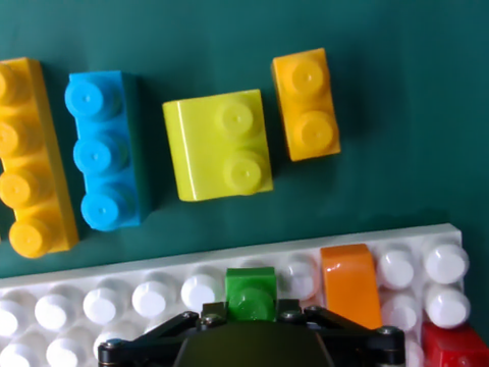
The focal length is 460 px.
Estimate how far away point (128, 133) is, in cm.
28.2
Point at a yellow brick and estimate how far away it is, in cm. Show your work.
Location: (6, 81)
Opposite edges: (3, 61), (46, 253)
Size in the image = √((46 − 3)² + (253 − 61)²) = 197 px
True size ≈ 12.2 cm
Depth = focal length × true size ÷ size in the image = 460 × 12.2 ÷ 197 = 28.5 cm
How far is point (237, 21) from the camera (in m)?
0.307
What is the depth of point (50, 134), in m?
0.310
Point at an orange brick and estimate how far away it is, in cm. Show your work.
Location: (346, 260)
Opposite edges: (325, 291), (376, 284)
Size in the image = √((376 − 325)² + (291 − 284)²) = 51 px
True size ≈ 3.2 cm
Depth = focal length × true size ÷ size in the image = 460 × 3.2 ÷ 51 = 28.9 cm
